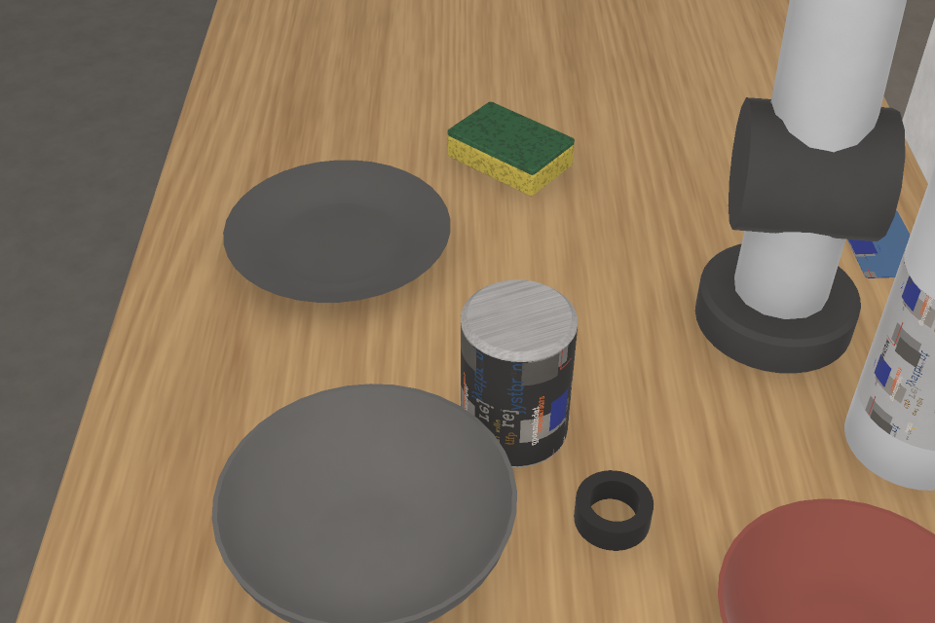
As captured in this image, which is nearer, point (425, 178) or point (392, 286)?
point (392, 286)

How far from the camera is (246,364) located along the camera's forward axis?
0.829m

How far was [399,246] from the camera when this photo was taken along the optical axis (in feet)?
3.023

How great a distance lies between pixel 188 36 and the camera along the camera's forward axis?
106.47 inches

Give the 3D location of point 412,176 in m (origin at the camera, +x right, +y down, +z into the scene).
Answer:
(-0.047, -0.115, 0.964)

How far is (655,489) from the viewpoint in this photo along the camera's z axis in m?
0.746

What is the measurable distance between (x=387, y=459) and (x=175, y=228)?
1.059 feet

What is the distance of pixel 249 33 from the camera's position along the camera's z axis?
1.181 metres

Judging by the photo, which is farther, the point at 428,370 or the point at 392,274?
the point at 392,274

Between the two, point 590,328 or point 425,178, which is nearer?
point 590,328

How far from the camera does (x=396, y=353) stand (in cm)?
83.7

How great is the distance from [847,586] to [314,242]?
0.485 metres

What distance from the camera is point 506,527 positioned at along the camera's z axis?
0.660 metres

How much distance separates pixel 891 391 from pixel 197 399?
47.0cm

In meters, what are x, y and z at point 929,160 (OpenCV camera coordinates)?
(0.658, -0.216, 1.603)

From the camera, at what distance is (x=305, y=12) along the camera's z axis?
1214 millimetres

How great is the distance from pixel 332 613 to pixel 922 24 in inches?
100.99

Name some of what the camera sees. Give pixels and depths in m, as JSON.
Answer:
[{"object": "plate", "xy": [337, 231], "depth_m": 0.936}, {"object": "bowl", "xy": [364, 506], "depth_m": 0.730}]
